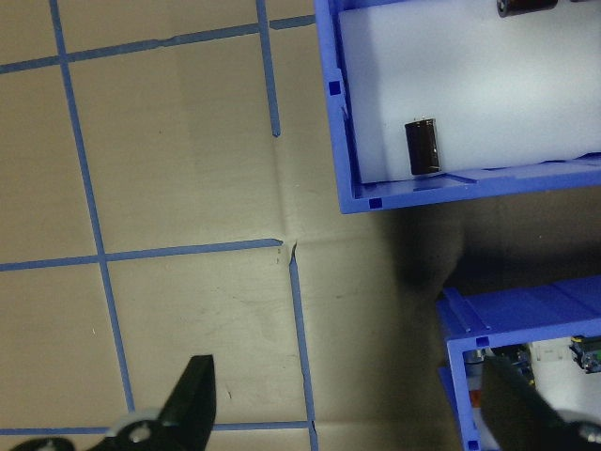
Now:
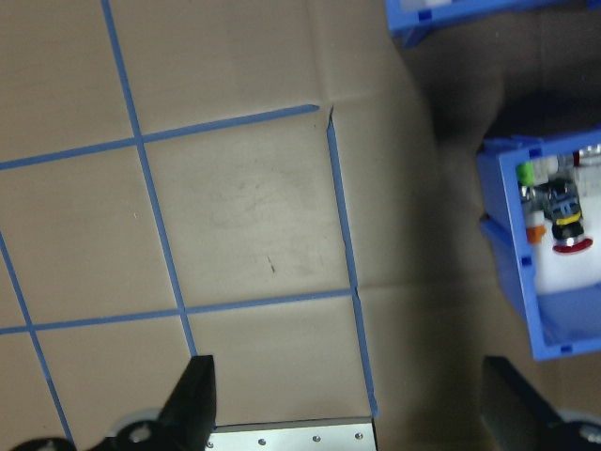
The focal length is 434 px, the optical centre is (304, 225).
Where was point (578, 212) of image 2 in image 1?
[532, 380]
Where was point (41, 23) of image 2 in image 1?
[14, 141]
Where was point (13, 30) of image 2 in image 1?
out of view
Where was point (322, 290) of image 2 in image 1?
[278, 420]
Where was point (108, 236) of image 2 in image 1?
[64, 348]
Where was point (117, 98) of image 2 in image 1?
[84, 217]
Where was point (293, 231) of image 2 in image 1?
[252, 359]
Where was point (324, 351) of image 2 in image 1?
out of view
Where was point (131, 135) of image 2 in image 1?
[95, 253]
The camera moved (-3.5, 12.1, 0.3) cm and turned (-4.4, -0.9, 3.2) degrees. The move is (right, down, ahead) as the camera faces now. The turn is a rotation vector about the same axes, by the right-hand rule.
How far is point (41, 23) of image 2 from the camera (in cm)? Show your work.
In image 1: (14, 141)
Lens distortion: small
Without the rotation = (14, 141) rotated by (4.4, 0.9, -3.2) degrees = (14, 123)
Disparity in y = 123 - 23 = 100 px
Pixels from centre = 123 - 225 = -102 px
Depth = (focal length × move down - pixels from centre × move ahead) / disparity = (434 × 12.1 - (-102) × 0.3) / 100 = (5251.4 - (-30.6)) / 100 = 5282 / 100 = 52.8 cm
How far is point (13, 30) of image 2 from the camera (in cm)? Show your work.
In image 1: out of view, so can't triangulate
Estimated depth ≈ 53.4 cm
